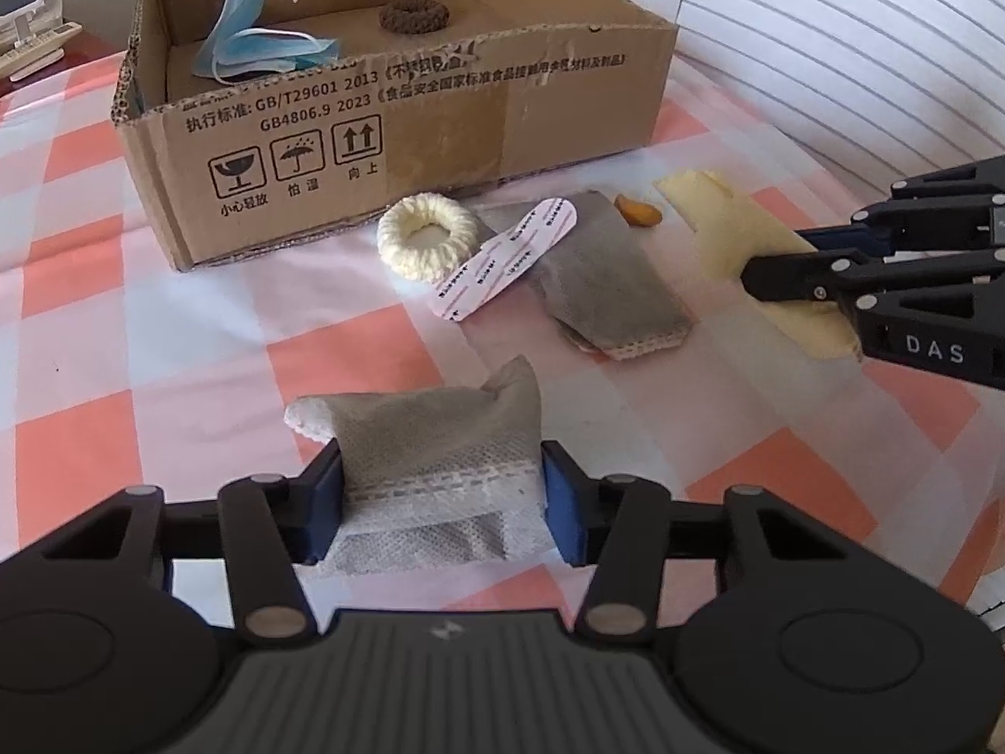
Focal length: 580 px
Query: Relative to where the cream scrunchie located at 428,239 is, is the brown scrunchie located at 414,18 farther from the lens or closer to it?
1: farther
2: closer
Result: 1: farther
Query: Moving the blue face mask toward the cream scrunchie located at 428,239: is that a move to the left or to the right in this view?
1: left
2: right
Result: 2: right
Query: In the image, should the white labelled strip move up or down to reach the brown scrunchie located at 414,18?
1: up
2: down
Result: 1: up
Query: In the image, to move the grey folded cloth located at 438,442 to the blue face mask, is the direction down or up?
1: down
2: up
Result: 2: up
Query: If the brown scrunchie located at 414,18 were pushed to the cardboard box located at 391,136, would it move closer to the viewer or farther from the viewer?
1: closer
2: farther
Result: 1: closer
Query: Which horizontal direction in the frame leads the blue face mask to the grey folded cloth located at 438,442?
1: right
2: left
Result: 1: right
